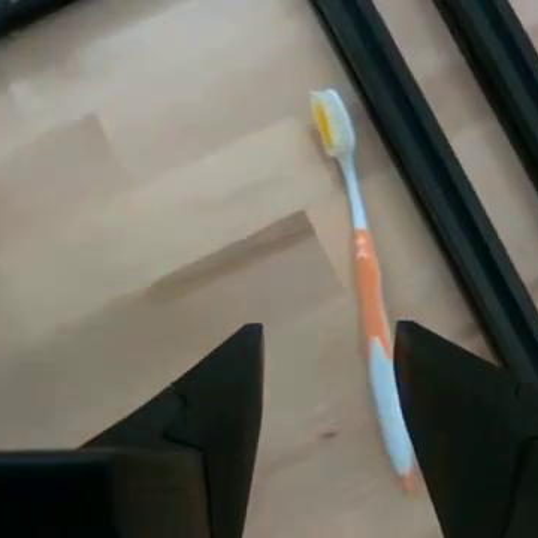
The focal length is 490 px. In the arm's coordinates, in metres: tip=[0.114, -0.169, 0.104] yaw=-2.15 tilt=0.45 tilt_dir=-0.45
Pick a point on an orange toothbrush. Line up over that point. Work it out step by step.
Orange toothbrush: pixel (362, 284)
Where the gripper would land: (329, 325)
Error right in the picture ≈ 0.015 m
Error up in the picture ≈ 0.018 m
Picture right, in the arm's axes = (cos(yaw), sin(yaw)) = (cos(-2.15), sin(-2.15)) = (-0.547, -0.837)
Picture up, in the arm's axes = (-sin(yaw), cos(yaw)) = (0.837, -0.547)
Move = error right × picture right + error up × picture up = 0.015 × (-0.547, -0.837) + 0.018 × (0.837, -0.547) = (0.007, -0.022) m
Goal = tip + move = (0.114, -0.169) + (0.007, -0.022) = (0.121, -0.191) m
Length of the move = √(0.007² + (-0.022)²) = 0.023 m
Lined up before the move (within 0.02 m)? 0.023 ≥ 0.02, so no
